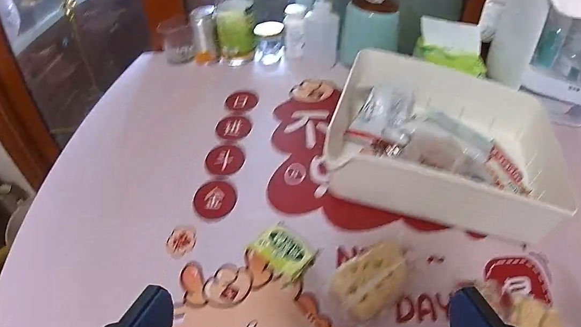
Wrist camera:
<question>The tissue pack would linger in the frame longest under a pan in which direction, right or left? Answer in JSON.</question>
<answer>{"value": "right"}</answer>
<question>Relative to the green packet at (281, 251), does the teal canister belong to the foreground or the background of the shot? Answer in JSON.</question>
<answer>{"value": "the background"}</answer>
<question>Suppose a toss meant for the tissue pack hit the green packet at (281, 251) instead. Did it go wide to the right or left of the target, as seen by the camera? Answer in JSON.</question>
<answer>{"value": "left"}</answer>
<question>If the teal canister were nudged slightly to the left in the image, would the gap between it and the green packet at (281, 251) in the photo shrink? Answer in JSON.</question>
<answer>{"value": "yes"}</answer>
